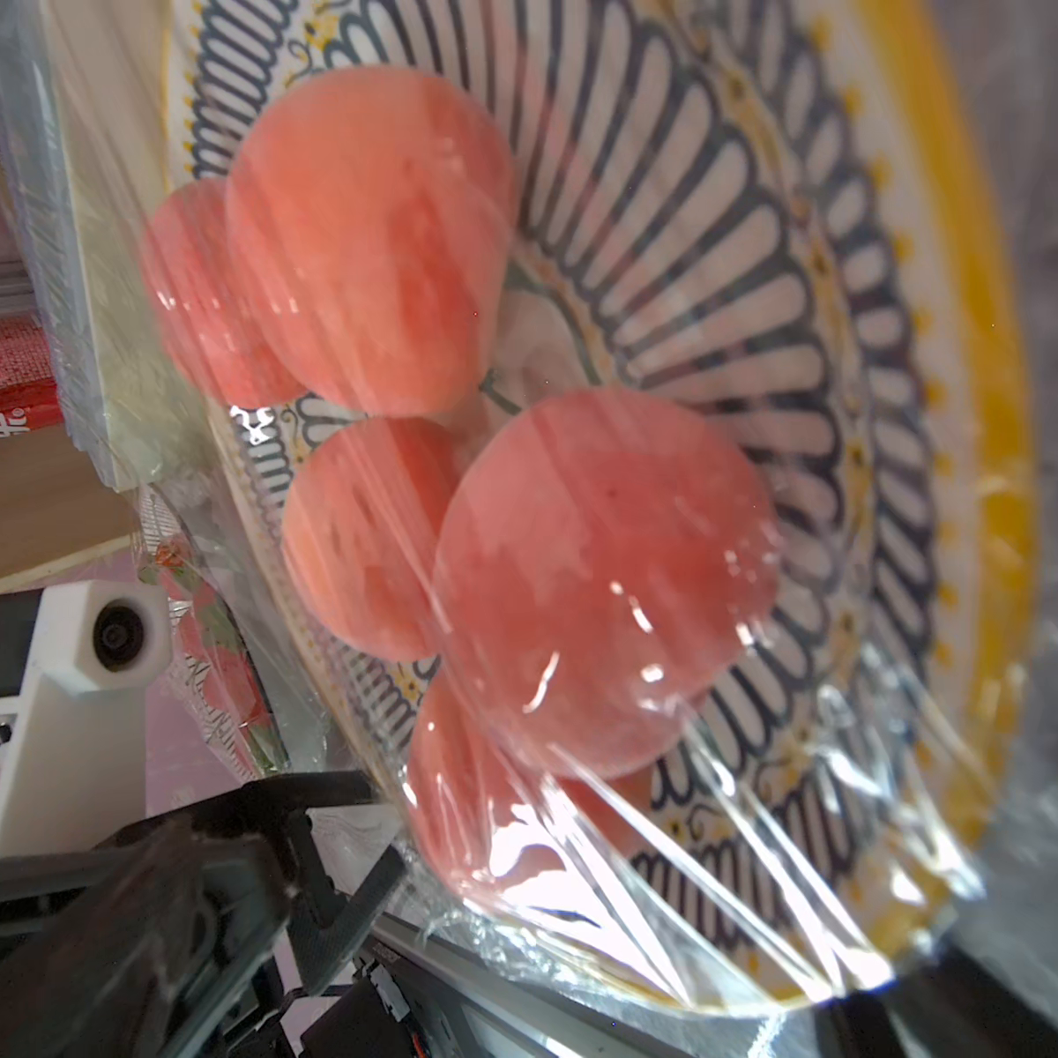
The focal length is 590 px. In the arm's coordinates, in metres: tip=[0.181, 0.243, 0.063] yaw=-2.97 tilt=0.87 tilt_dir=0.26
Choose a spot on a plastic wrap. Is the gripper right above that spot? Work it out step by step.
Plastic wrap: pixel (471, 233)
Going straight down, the gripper lands at: (677, 690)
Error right in the image ≈ -0.032 m
Error up in the image ≈ 0.082 m
Image right, in the arm's axes = (cos(yaw), sin(yaw)) = (cos(-2.97), sin(-2.97)) = (-0.985, -0.171)
Image up, in the arm's axes = (-sin(yaw), cos(yaw)) = (0.171, -0.985)
Move = error right × image right + error up × image up = -0.032 × (-0.985, -0.171) + 0.082 × (0.171, -0.985) = (0.046, -0.075) m
Target = tip + move = (0.181, 0.243) + (0.046, -0.075) = (0.227, 0.168) m
Length of the move = √(0.046² + (-0.075)²) = 0.088 m
Lined up (within 0.02 m)? 0.088 ≥ 0.02, so no
